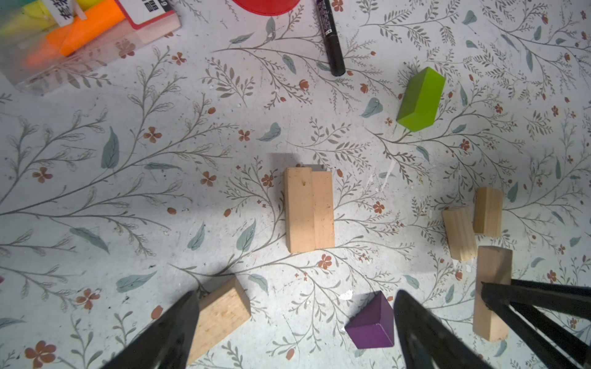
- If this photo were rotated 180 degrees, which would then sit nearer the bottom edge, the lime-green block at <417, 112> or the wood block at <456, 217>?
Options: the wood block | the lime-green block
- the lime-green block
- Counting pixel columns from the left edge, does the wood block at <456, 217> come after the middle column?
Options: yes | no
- yes
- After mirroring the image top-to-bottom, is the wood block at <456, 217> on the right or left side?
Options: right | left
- right
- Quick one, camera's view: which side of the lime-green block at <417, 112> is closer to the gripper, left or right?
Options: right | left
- left
